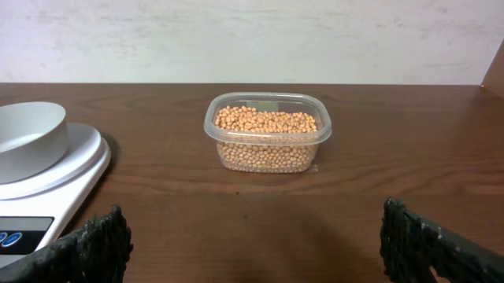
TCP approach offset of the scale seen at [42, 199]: 15.1cm.
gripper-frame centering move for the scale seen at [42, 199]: 22.7cm to the left; 10.3cm down.
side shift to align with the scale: 22.7cm to the left.
